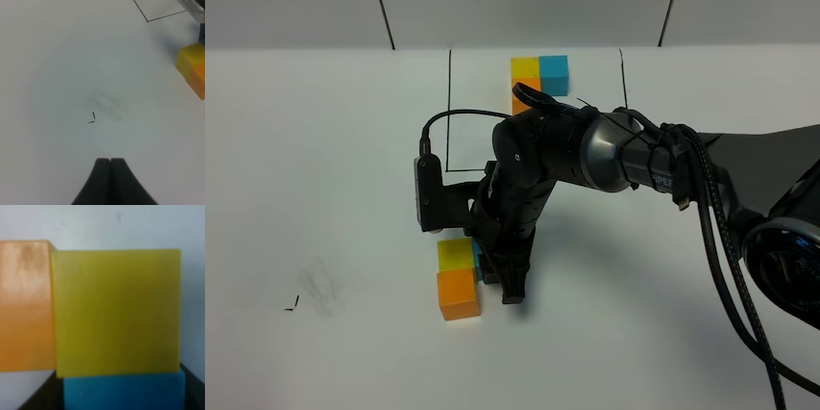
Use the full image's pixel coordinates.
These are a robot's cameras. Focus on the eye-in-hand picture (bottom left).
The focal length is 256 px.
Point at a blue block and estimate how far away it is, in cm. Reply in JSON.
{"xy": [124, 390], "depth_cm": 8.8}
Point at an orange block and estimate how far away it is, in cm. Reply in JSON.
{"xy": [11, 305], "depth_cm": 8.6}
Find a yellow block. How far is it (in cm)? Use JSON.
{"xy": [118, 312], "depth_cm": 8.4}
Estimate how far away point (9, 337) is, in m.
0.087
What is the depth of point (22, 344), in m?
0.087
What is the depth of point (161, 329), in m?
0.085
